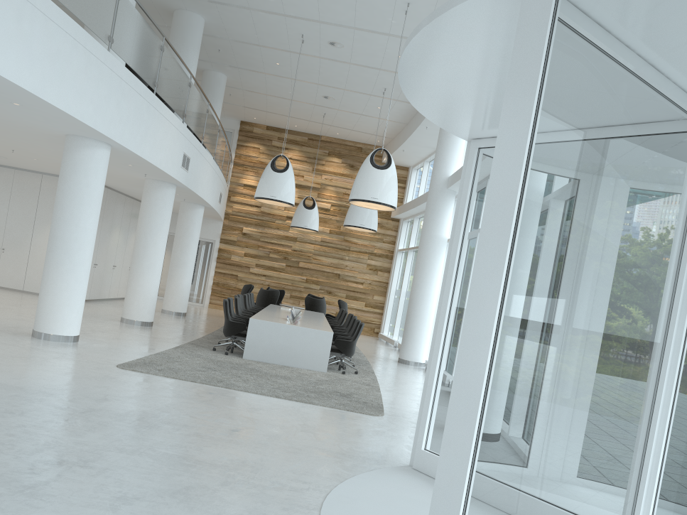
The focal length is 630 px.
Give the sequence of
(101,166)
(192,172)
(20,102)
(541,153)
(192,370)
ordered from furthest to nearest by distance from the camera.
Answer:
(192,172) > (101,166) > (192,370) > (20,102) > (541,153)

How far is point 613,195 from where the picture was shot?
8.45 feet

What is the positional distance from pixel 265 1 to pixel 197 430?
9.28m

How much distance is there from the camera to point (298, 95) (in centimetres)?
1825

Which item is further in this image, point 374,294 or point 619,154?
point 374,294

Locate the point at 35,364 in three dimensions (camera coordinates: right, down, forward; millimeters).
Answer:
(-3717, 1288, 7561)

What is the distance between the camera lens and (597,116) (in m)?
2.66

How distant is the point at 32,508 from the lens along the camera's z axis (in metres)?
3.54

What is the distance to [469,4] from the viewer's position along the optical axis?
11.0ft

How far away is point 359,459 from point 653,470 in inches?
147

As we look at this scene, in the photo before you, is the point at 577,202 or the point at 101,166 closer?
the point at 577,202

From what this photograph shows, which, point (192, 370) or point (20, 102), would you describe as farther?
point (192, 370)

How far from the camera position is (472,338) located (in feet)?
9.42

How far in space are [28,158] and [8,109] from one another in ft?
19.0

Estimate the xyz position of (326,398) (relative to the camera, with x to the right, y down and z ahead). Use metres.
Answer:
(-0.23, 1.94, 8.54)

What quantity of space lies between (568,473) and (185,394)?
5.59 meters

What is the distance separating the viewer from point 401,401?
31.1 ft

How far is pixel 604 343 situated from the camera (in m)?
2.51

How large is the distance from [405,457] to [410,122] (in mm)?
13965

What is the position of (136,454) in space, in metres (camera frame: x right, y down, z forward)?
(-1.61, 1.53, 4.83)

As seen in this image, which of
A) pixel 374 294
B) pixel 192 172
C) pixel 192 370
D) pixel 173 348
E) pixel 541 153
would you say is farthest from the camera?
pixel 374 294

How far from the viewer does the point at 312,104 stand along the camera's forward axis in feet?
61.8

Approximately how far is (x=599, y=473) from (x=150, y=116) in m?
9.80
